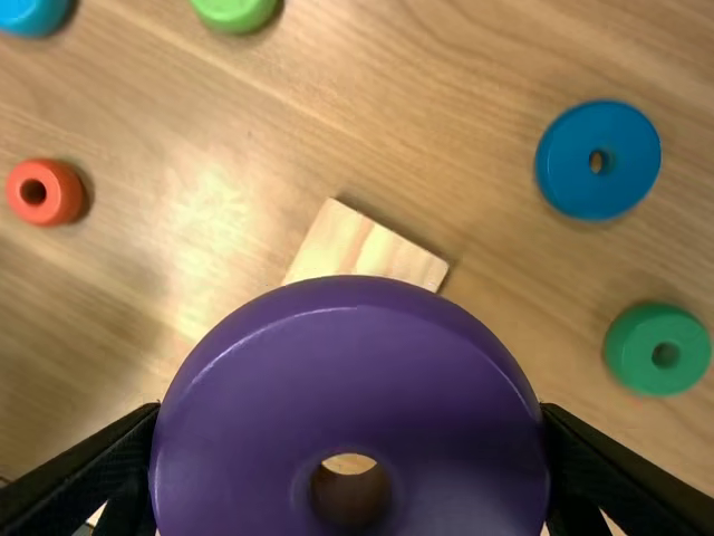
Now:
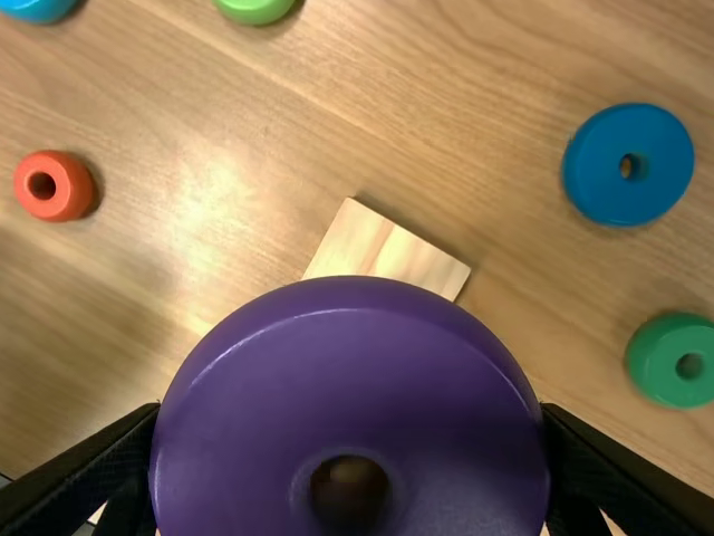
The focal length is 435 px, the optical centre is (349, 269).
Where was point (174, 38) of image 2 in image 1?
[159, 48]
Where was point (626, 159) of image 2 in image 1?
[596, 154]
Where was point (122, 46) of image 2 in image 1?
[109, 57]
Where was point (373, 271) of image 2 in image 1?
[354, 269]
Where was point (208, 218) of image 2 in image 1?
[194, 220]
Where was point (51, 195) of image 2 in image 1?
[42, 201]
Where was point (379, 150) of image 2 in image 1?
[358, 151]
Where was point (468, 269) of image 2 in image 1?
[446, 264]
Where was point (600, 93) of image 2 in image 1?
[569, 91]
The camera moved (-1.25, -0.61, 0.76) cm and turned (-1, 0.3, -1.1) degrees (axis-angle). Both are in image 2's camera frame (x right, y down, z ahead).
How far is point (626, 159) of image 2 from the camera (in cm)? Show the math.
Same point in image 1: (596, 154)
Lens distortion: small
With the camera's turn undone = (596, 154) rotated by (1, -0.3, 1.1) degrees = (596, 151)
Parallax in x = 596 - 626 = -30 px
Pixels from centre = 596 - 349 = 247 px
Depth = (focal length × move right - pixels from centre × move ahead) / parallax = (435 × (-1.25) - 247 × 0.76) / (-30) = (-543.75 - 187.72) / (-30) = -731.47 / (-30) = 24.4 cm
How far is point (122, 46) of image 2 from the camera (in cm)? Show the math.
Same point in image 1: (109, 57)
Lens distortion: small
With the camera's turn undone = (109, 57) rotated by (1, -0.3, 1.1) degrees = (108, 42)
Parallax in x = 108 - 122 = -14 px
Pixels from centre = 108 - 349 = -241 px
Depth = (focal length × move right - pixels from centre × move ahead) / parallax = (435 × (-1.25) - (-241) × 0.76) / (-14) = (-543.75 - (-183.16)) / (-14) = -360.59 / (-14) = 25.8 cm
